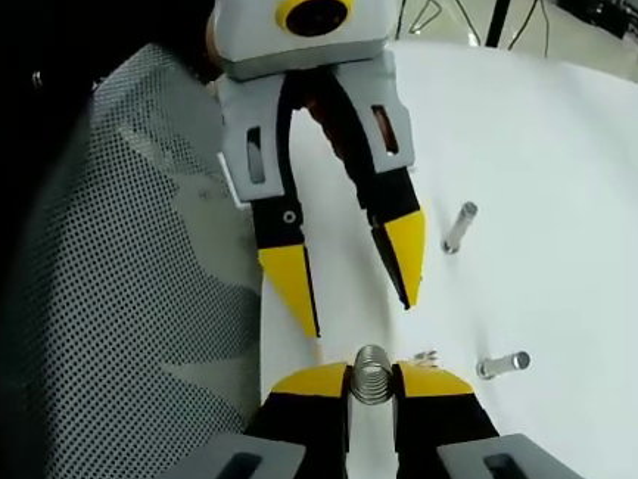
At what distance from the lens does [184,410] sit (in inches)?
7.10

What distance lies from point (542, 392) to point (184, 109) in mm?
362

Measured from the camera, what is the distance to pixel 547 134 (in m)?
0.302

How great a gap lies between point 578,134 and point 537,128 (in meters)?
0.076

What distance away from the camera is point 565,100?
33.7cm

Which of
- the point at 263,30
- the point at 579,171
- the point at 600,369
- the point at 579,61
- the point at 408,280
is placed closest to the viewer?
the point at 263,30

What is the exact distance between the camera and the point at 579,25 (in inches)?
87.49

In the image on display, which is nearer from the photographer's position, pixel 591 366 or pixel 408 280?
pixel 408 280

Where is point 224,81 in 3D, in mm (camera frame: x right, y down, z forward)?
(-46, -72, 128)

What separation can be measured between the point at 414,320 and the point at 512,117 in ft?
0.971

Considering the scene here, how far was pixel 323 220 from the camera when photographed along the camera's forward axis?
0.276 metres

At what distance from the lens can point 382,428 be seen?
18.6 cm

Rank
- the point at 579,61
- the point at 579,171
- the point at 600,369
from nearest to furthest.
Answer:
1. the point at 600,369
2. the point at 579,171
3. the point at 579,61

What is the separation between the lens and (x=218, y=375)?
8.53 inches

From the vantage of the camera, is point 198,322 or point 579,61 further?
point 579,61

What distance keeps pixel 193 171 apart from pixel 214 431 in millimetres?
201

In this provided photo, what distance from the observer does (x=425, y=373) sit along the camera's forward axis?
3.70 inches

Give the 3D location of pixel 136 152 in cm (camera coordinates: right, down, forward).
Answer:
(-13.0, -5.8, 18.5)

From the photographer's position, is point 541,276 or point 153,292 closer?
point 153,292

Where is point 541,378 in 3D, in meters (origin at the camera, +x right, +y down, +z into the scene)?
(0.168, 0.112, 0.180)

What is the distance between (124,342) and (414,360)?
7.76 inches

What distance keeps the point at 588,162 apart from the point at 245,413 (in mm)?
466

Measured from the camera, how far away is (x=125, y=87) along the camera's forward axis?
168mm
